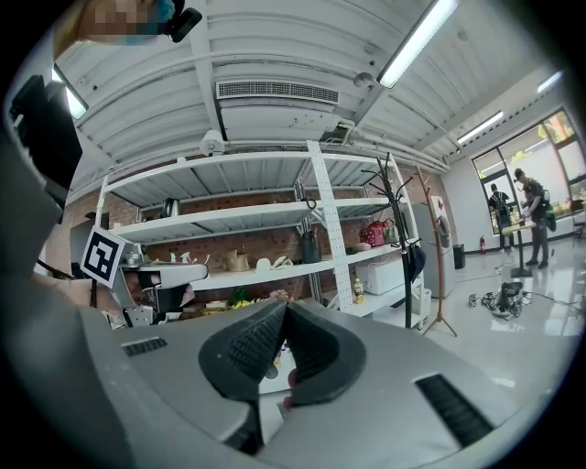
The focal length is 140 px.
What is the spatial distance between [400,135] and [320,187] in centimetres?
264.8

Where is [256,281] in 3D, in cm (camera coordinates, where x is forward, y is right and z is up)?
(77.6, -19.9, -28.2)

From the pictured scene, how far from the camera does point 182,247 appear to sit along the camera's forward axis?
1280 mm

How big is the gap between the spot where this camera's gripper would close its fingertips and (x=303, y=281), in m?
1.474

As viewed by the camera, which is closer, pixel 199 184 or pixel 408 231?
pixel 199 184

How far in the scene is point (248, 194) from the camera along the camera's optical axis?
150.1cm

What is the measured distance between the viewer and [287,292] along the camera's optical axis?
1.439 m

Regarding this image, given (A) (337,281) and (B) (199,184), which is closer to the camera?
(A) (337,281)

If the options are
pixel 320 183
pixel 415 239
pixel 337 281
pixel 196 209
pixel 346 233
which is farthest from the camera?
pixel 346 233

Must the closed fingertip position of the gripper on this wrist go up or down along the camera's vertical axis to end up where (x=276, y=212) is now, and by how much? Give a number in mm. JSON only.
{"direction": "up", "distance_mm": 190}

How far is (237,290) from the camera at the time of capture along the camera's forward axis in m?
1.079

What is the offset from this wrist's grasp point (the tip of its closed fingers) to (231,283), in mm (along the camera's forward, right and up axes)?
(633, -337, -235)

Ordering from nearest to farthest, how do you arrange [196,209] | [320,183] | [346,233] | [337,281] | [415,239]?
[337,281]
[320,183]
[415,239]
[196,209]
[346,233]

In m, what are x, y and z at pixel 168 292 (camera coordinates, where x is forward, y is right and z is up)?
(0.182, -0.212, -0.102)

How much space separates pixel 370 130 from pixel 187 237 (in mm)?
3098

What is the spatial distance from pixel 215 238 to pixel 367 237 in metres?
1.536

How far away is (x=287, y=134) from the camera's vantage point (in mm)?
1498

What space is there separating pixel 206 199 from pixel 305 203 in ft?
3.796

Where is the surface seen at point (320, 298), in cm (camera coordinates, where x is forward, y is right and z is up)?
(139.2, 32.6, -69.4)

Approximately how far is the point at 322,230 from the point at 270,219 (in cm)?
74.7

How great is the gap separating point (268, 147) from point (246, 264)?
58.77 inches

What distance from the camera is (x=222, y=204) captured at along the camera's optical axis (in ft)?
4.679

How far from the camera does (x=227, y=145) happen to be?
1410 mm

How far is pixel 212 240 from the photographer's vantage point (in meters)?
1.362

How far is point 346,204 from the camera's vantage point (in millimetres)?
986

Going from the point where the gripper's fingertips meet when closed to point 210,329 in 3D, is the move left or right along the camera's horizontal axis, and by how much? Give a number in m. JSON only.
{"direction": "left", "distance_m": 0.033}

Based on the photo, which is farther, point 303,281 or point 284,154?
point 303,281
